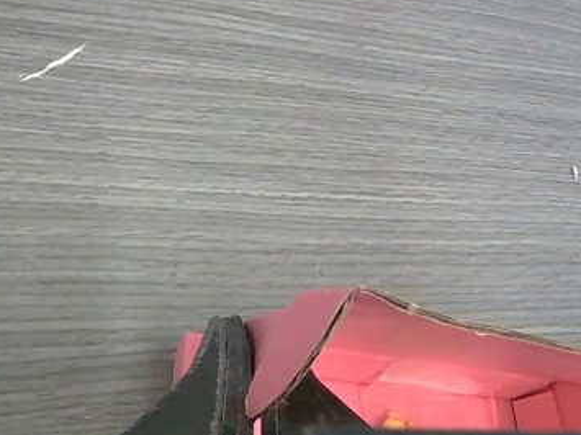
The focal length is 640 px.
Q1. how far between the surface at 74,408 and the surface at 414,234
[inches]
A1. 5 in.

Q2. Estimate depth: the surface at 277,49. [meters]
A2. 0.25 m.

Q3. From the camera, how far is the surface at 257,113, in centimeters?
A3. 24 cm.

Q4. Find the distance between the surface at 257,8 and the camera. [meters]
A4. 0.25 m.

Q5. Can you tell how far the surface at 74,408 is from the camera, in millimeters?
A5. 178 mm.

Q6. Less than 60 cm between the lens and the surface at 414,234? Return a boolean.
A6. True

